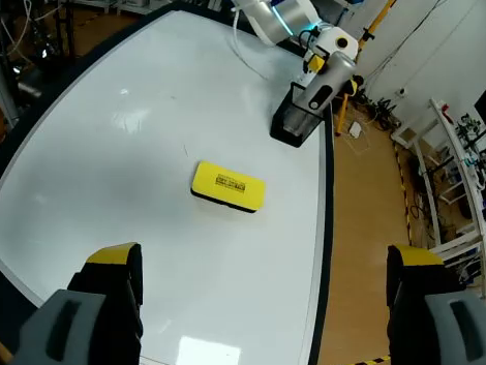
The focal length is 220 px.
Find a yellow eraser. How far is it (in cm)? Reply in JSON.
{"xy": [221, 185], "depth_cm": 31.8}
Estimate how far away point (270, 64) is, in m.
0.611
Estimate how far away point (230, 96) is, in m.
0.465
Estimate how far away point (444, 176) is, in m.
2.465
